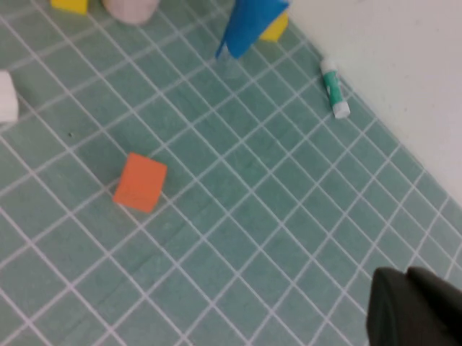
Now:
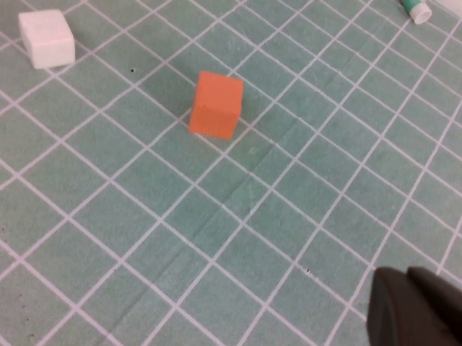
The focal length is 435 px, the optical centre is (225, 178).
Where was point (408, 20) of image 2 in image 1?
[330, 114]
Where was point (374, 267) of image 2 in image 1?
[250, 345]
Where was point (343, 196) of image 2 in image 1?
[238, 277]
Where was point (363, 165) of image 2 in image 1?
[261, 249]
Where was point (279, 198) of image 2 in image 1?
[181, 274]
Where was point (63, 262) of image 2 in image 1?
out of view
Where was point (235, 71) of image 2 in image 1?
[166, 146]
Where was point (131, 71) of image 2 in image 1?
[69, 134]
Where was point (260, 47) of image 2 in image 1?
[193, 125]
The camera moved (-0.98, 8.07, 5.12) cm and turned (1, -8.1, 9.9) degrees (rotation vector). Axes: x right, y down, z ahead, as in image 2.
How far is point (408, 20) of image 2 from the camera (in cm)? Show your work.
In image 1: (330, 114)
Lens distortion: small
With the camera's turn undone = (330, 114) rotated by (-1, 8.1, -9.9) degrees = (384, 96)
Disparity in y = 96 − 20 = 76 px
Pixels from centre = 96 − 178 = -82 px
Depth = (focal length × move down − pixels from centre × move ahead) ÷ disparity = (435 × 8.07 − (-82) × 5.12) ÷ 76 = (3510.45 − (-419.84)) ÷ 76 = 3930.29 ÷ 76 = 51.7 cm
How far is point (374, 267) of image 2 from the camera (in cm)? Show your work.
In image 1: (250, 345)
Lens distortion: small
With the camera's turn undone = (250, 345) rotated by (-1, 8.1, -9.9) degrees = (343, 345)
Disparity in y = 345 − 267 = 78 px
Pixels from centre = 345 − 178 = 167 px
Depth = (focal length × move down − pixels from centre × move ahead) ÷ disparity = (435 × 8.07 − 167 × 5.12) ÷ 78 = (3510.45 − 855.04) ÷ 78 = 2655.41 ÷ 78 = 34.0 cm
